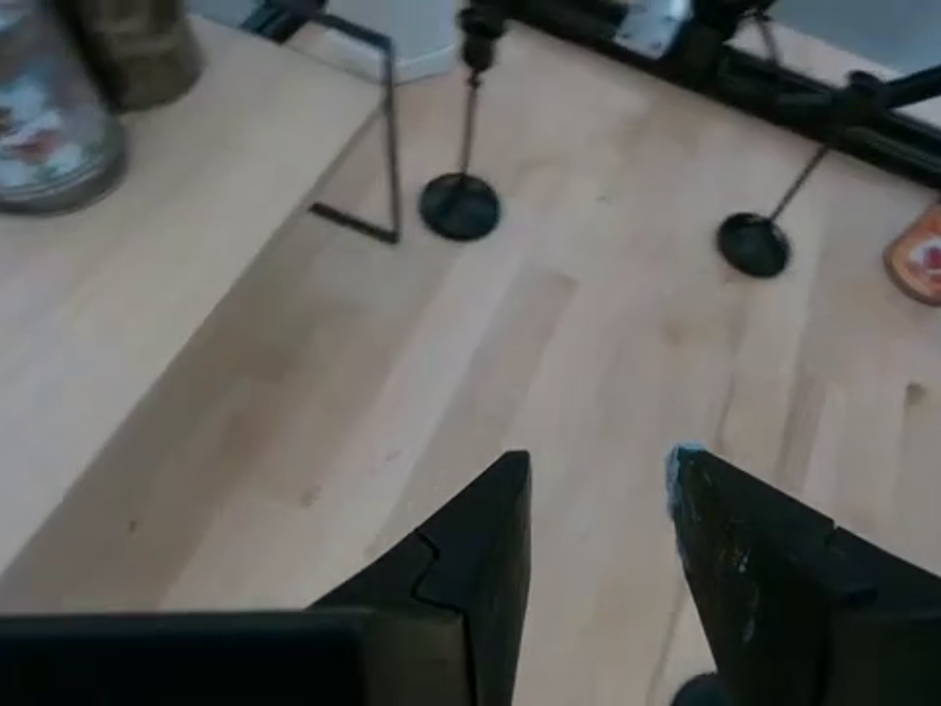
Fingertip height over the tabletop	30.8 centimeters
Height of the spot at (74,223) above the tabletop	14.7 centimeters
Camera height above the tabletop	41.0 centimeters
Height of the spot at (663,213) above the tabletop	0.0 centimeters
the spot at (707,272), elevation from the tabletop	0.0 centimeters
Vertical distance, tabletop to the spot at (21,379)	14.7 centimeters
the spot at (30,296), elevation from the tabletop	14.7 centimeters
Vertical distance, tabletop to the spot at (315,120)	14.8 centimeters
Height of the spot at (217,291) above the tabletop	14.6 centimeters
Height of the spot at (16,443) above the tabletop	14.7 centimeters
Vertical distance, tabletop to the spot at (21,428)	14.7 centimeters
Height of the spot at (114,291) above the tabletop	14.7 centimeters
